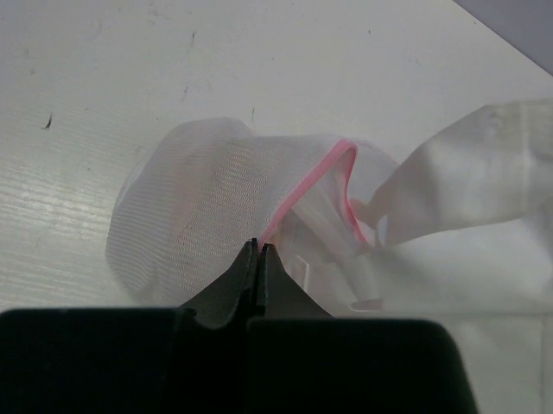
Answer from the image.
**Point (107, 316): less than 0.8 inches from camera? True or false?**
False.

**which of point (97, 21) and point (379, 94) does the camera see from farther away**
point (379, 94)

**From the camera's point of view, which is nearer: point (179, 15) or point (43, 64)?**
point (43, 64)

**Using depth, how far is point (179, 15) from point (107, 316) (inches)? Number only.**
13.3

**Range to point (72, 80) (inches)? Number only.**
10.2

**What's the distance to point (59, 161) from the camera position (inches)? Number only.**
9.6

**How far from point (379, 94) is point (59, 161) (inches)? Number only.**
13.4

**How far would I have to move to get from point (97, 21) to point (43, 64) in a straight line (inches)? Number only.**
2.2

